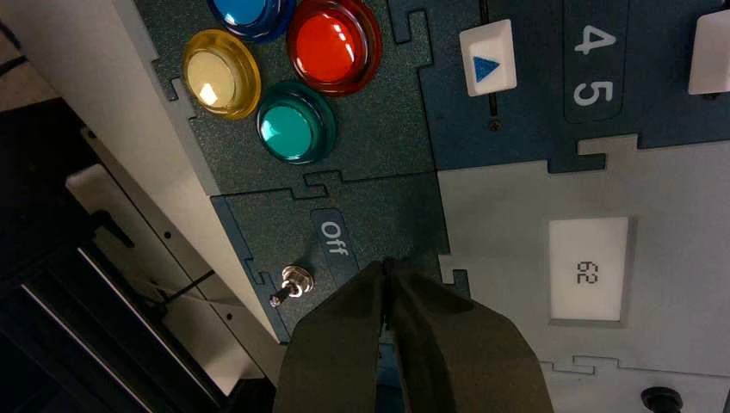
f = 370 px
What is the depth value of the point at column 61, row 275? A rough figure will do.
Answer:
33 cm.
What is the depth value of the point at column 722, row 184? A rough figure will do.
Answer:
11 cm.
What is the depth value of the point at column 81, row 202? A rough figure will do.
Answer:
34 cm.
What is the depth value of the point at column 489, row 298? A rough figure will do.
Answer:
16 cm.
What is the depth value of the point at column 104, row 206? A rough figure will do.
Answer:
36 cm.
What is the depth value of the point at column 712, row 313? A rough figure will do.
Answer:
13 cm.
